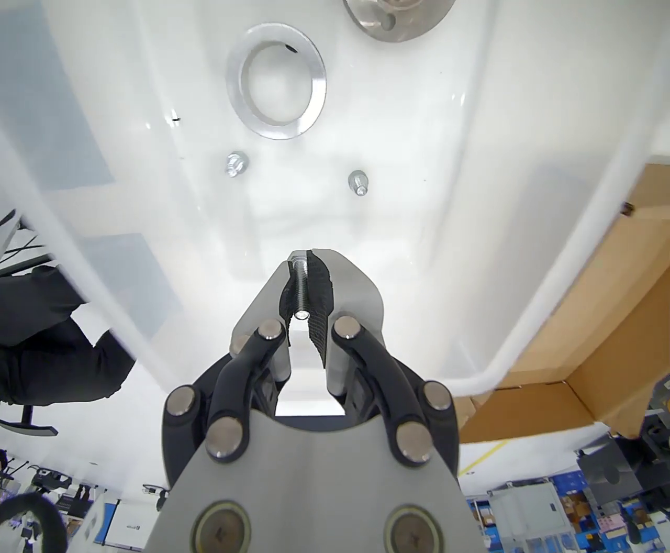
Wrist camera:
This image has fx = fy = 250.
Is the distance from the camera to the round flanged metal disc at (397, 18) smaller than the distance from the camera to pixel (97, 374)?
yes
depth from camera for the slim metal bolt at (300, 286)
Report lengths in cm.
12.4
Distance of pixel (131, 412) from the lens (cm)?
213.2
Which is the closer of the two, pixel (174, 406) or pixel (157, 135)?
pixel (174, 406)
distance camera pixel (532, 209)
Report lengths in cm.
17.6
